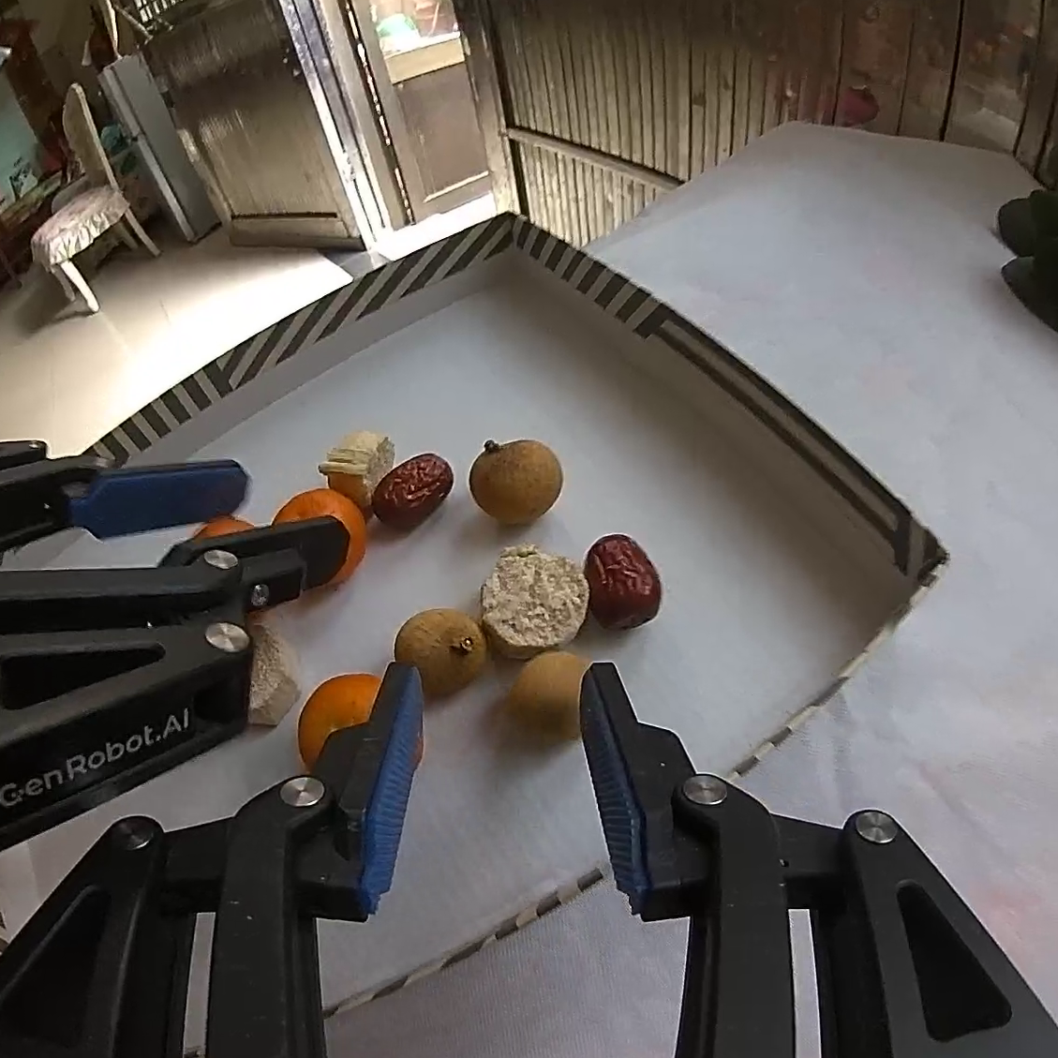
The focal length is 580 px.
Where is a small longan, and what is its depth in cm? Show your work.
Position in the image: (549, 692)
Endpoints: (539, 732), (554, 650)
Apparent size = sqrt((554 - 539)^2 + (732 - 650)^2) = 83 px
Real size ≈ 2.1 cm
Depth = focal length * real size / apparent size = 580 * 2.1 / 83 = 14.7 cm
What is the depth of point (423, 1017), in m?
0.114
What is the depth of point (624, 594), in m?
0.150
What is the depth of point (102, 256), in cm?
228.8
